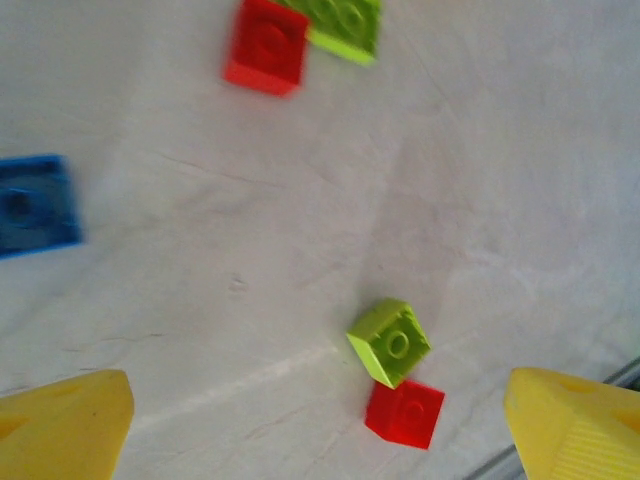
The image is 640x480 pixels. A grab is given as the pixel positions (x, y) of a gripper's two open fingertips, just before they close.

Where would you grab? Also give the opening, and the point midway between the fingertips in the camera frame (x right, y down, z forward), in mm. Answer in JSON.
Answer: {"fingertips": [[353, 434], [412, 305]], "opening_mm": 76, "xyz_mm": [38, 70, 215]}

